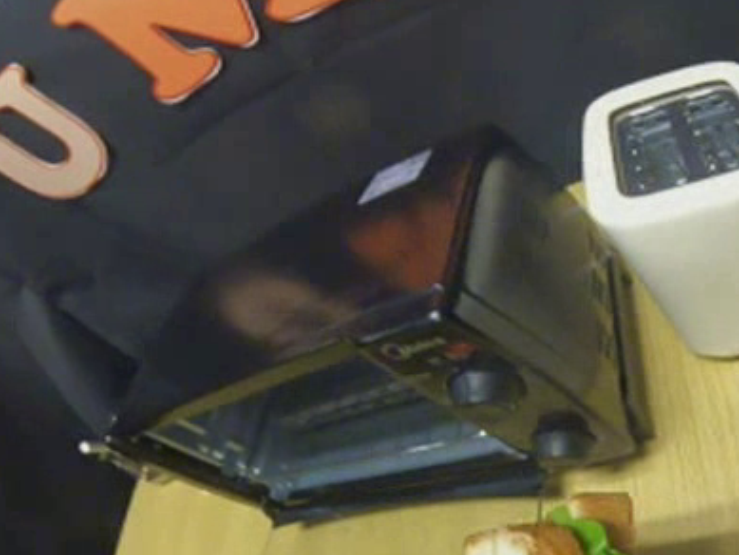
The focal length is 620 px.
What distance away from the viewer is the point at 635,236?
0.979ft

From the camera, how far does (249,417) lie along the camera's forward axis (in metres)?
0.559

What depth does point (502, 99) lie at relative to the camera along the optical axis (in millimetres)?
662

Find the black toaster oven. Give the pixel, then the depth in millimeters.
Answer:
(401, 329), 273 millimeters

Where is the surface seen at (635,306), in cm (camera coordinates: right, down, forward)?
(20.0, 2.2, 44.1)

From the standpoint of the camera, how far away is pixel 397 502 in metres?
0.433

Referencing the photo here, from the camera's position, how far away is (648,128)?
13.64 inches

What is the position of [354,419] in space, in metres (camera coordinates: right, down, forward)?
(-0.016, 0.139, 0.534)

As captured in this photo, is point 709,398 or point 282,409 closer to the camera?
point 709,398

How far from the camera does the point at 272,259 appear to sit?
0.456 m

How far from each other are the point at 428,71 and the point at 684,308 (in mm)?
449

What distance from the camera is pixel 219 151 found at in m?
0.780

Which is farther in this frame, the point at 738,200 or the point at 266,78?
the point at 266,78

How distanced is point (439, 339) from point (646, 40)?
50.3 centimetres

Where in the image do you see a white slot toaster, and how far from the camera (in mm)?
(734, 217), 264 mm

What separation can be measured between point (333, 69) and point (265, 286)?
365 millimetres

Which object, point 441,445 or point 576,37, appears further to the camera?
point 576,37

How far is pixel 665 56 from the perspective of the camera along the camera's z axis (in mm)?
574

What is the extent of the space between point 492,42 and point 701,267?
1.404 ft
